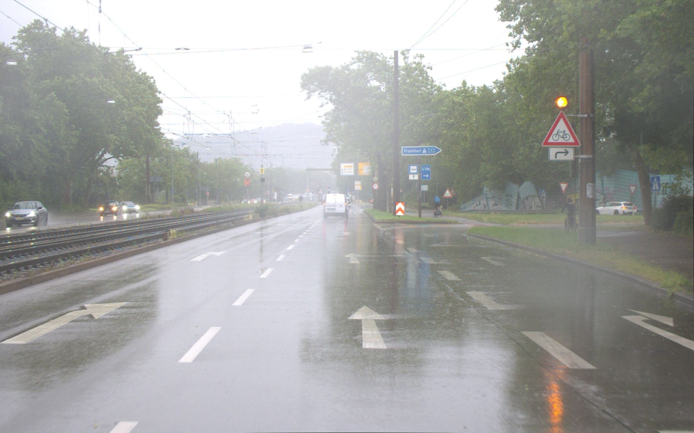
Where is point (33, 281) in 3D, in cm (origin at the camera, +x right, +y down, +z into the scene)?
(-499, 112, 1984)

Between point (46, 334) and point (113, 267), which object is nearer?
point (46, 334)

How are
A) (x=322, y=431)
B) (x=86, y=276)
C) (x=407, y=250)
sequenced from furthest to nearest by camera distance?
(x=407, y=250) > (x=86, y=276) > (x=322, y=431)

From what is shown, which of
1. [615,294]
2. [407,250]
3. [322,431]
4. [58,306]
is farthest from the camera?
[407,250]

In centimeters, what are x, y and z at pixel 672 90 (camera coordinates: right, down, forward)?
(1043, -385, 3936)

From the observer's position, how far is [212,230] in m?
45.9

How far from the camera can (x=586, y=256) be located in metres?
30.0

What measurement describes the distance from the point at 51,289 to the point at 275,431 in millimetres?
12446

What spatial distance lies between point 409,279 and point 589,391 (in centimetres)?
4164

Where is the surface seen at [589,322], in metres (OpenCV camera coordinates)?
(7.18, 3.22, 36.34)

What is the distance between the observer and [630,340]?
3597 cm

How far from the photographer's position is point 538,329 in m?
36.8

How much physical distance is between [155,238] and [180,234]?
444cm

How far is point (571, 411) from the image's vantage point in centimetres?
3629

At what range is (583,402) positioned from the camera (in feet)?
119

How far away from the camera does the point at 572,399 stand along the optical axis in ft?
119

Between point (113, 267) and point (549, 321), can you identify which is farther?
point (549, 321)

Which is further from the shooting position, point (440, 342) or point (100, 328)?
point (440, 342)

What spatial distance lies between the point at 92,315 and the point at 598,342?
23169 mm

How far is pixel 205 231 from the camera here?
149ft

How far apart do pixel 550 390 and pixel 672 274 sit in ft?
43.1

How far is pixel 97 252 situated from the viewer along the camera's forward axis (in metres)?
29.7

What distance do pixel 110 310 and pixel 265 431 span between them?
28.6 ft
